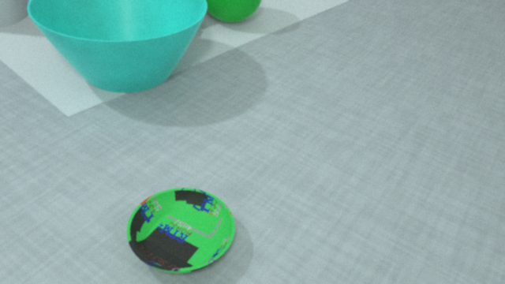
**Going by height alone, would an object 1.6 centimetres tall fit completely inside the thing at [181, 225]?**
no

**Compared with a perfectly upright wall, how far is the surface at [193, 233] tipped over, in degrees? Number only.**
90

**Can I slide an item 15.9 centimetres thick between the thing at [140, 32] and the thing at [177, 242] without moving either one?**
no

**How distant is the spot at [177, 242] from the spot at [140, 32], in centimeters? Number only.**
23.4

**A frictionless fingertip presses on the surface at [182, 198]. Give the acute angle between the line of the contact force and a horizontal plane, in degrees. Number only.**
35

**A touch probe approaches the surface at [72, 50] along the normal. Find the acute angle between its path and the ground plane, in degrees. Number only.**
25

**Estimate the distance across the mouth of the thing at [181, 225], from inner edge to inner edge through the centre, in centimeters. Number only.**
5.4

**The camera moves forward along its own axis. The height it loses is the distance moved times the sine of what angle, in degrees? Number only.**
39

